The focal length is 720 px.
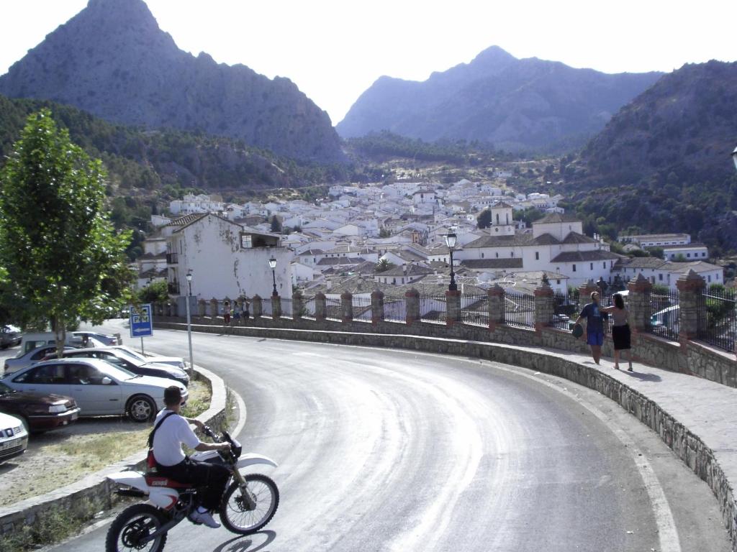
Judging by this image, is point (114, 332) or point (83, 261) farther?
point (114, 332)

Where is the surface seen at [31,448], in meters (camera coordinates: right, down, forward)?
(-5.57, 2.86, 11.86)

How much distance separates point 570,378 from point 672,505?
8855 mm

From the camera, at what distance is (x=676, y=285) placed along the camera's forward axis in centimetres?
1387

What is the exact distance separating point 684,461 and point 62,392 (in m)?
11.1

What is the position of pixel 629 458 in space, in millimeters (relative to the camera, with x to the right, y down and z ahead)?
(3382, 2365, 9305)

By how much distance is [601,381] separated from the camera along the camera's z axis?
1405cm

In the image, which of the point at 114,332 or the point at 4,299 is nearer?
the point at 4,299

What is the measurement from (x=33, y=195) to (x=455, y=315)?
14101 millimetres

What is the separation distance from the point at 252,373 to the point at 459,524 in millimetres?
15672

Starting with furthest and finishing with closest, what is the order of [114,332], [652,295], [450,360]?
[114,332] → [450,360] → [652,295]

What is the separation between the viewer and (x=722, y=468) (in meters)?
7.01

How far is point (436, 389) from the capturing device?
1630cm

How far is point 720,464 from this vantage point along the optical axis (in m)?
7.13

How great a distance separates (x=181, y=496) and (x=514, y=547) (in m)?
3.20

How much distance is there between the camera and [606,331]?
17109 millimetres

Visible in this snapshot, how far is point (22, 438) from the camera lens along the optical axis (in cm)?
1018

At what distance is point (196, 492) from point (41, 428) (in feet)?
21.3

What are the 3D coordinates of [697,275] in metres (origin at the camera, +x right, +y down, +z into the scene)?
(6.40, -0.01, 13.99)

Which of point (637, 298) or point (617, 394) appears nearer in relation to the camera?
point (617, 394)

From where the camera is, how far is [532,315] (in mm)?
20781

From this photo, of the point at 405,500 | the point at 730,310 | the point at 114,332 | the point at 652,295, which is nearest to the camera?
the point at 405,500

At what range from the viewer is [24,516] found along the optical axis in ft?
24.1
